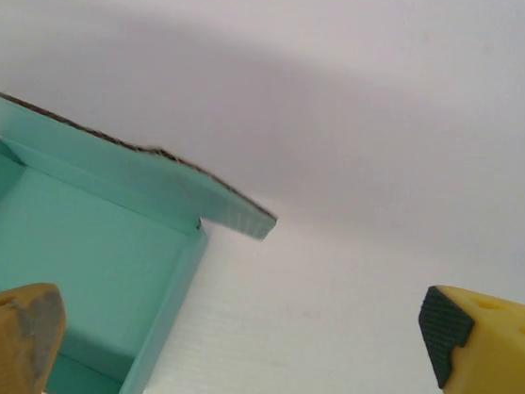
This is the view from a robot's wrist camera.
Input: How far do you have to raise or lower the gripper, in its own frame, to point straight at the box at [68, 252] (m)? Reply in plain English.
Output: You'd move 0.088m down.
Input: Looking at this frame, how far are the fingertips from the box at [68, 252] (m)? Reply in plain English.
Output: 0.196m, roughly.
